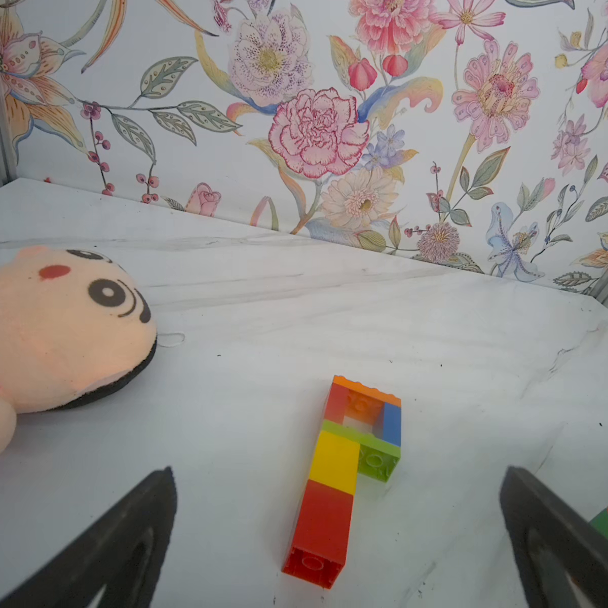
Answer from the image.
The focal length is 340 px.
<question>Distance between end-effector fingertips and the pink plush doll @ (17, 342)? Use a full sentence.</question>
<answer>The Euclidean distance from the gripper fingertips to the pink plush doll @ (17, 342) is 208 millimeters.</answer>
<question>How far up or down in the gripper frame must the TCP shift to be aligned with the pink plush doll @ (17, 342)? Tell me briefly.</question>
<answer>Go 20 millimeters down.</answer>
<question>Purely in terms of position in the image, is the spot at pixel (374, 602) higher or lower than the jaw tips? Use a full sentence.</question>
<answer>The spot at pixel (374, 602) is lower in the image.</answer>
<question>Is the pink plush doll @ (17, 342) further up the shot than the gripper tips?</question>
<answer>Yes.</answer>
